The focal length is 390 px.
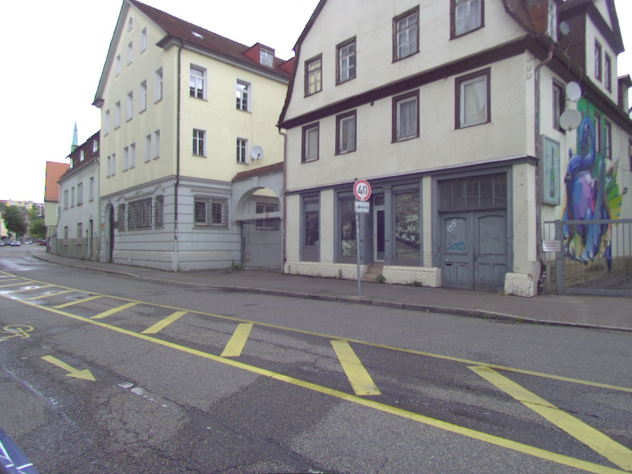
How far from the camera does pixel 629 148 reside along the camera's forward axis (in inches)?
739

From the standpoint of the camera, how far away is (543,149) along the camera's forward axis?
11.1 metres

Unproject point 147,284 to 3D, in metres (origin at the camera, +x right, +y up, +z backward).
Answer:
(-6.40, -1.76, -14.81)

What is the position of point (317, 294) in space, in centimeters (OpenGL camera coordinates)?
(4, -162, -1135)

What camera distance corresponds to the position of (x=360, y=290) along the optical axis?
1213 centimetres

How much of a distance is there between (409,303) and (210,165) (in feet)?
45.4

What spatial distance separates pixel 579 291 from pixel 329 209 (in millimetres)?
8577

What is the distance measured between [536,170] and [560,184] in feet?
4.78

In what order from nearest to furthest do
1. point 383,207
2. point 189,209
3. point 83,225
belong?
1. point 383,207
2. point 189,209
3. point 83,225

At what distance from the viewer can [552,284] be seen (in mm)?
11292

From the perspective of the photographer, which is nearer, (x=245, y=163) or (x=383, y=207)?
(x=383, y=207)

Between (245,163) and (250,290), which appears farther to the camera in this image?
(245,163)

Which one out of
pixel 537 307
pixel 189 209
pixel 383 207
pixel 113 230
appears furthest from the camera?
pixel 113 230

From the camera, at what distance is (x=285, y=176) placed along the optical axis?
1769 cm

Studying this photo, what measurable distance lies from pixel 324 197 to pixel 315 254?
232 centimetres

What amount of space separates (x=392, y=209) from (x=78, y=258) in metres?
28.2

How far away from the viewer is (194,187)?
19543mm

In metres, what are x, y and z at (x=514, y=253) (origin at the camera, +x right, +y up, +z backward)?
(5.39, -0.43, -10.91)

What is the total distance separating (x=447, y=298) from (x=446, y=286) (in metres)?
2.11

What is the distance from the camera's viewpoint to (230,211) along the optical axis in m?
21.0

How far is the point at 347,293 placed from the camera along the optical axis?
11575mm

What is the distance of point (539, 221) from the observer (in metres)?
11.0
